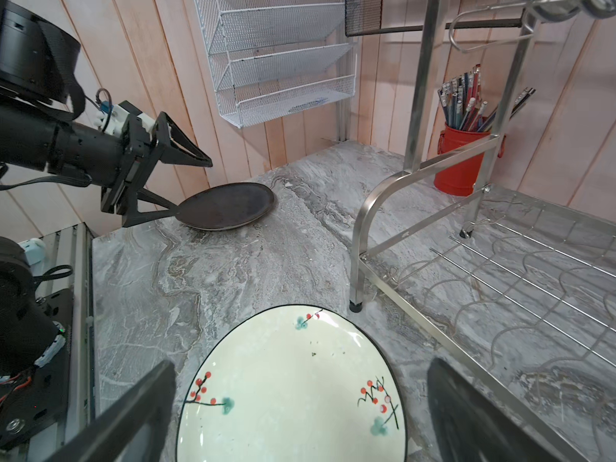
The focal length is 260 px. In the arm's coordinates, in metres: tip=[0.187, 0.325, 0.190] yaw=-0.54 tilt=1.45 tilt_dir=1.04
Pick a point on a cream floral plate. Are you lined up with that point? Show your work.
Cream floral plate: at (293, 392)
Going straight down, the gripper lands: below the picture
Gap right in the picture ≈ -0.021 m
Gap up in the picture ≈ 0.075 m
Picture right, in the arm's axes = (cos(yaw), sin(yaw)) = (cos(-0.54), sin(-0.54)) = (0.858, -0.514)
Picture up, in the arm's axes = (-sin(yaw), cos(yaw)) = (0.514, 0.858)
Move = gap right × picture right + gap up × picture up = -0.021 × (0.858, -0.514) + 0.075 × (0.514, 0.858) = (0.021, 0.075) m
New position = tip + move = (0.187, 0.325) + (0.021, 0.075) = (0.208, 0.400) m
Distance to move = √(0.021² + 0.075²) = 0.078 m
Lined up (within 0.02 m)? 0.078 ≥ 0.02, so no
